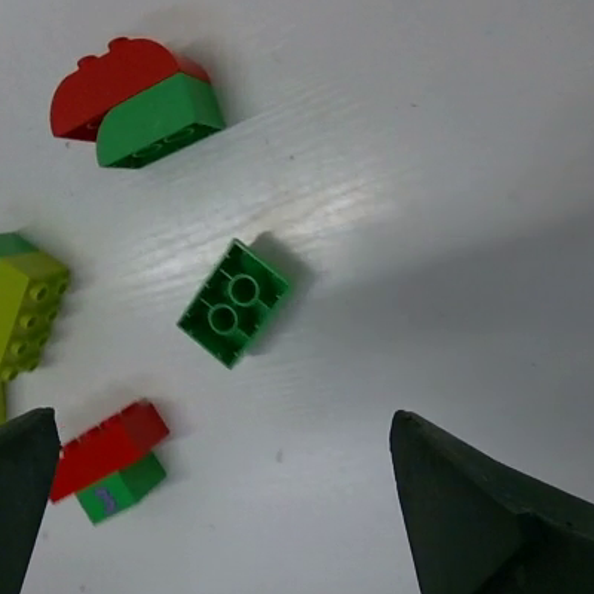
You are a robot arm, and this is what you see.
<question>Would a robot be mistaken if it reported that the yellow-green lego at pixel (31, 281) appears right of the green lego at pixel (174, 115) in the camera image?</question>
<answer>yes</answer>
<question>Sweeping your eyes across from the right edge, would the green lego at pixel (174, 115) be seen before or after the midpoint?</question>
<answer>after</answer>
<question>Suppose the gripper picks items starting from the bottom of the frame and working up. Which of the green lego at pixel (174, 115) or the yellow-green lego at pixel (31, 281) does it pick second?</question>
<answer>the green lego</answer>
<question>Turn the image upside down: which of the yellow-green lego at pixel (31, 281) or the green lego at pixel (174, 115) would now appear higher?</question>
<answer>the yellow-green lego</answer>
